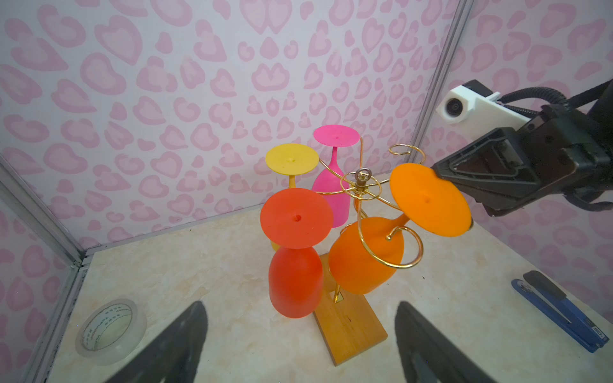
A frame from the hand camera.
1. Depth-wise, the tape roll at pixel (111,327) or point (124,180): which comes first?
the tape roll at pixel (111,327)
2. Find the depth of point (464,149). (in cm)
roughly 22cm
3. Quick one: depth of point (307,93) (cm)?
roughly 63cm
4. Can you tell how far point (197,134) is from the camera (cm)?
roughly 57cm
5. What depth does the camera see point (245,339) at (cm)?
roughly 44cm
